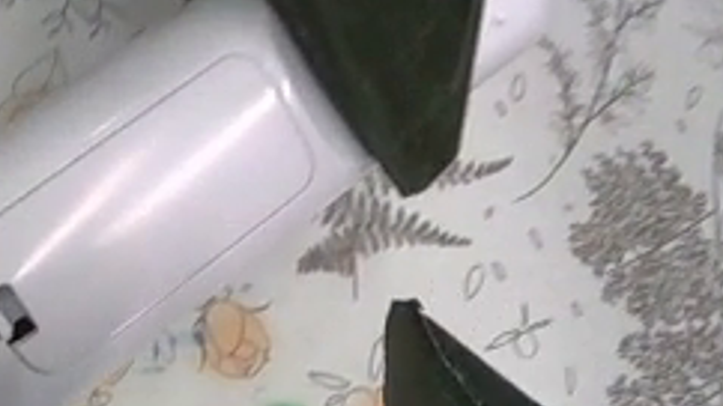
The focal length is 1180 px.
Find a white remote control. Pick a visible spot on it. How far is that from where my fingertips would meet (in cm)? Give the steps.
Where the fingertips would meet: at (184, 340), depth ~ 14.9 cm
White remote control: at (144, 189), depth ~ 19.1 cm
Forward = object depth - fingertip depth = 19.1 - 14.9 = 4.2 cm
Right of the fingertips ~ -0.7 cm
Down from the fingertips ~ -1.9 cm
Distance = sqrt(forward**2 + right**2 + down**2) = sqrt(4.2**2 + (-0.7)**2 + (-1.9)**2) = 4.7 cm
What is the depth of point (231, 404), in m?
0.28
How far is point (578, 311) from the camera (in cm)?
31.0
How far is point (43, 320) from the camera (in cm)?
18.6
